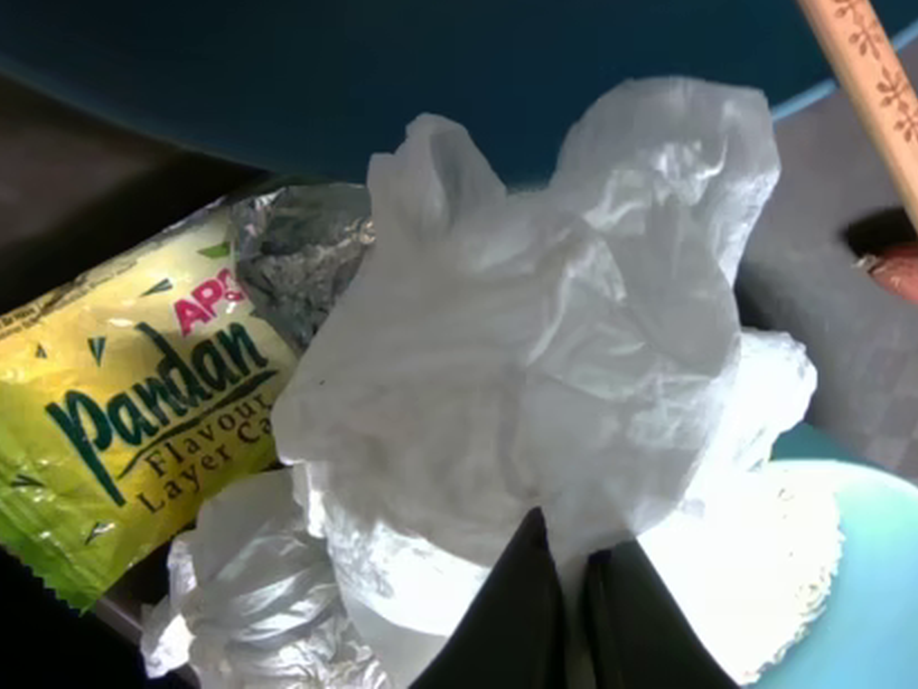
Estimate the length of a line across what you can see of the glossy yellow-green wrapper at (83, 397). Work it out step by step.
Actual span ~ 5.5 cm
Edges: (37, 301), (155, 544)
Apparent span = sqrt((155 - 37)**2 + (544 - 301)**2) = 270 px
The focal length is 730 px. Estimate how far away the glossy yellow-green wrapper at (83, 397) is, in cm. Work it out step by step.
Depth = focal length * actual span / apparent span = 730 * 5.5 / 270 = 14.9 cm
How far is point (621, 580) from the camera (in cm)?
7.1
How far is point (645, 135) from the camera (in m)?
0.084
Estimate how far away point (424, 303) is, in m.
0.087
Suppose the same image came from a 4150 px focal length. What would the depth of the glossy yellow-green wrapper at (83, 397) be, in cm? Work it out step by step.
Depth = focal length * actual span / apparent span = 4150 * 5.5 / 270 = 84.5 cm
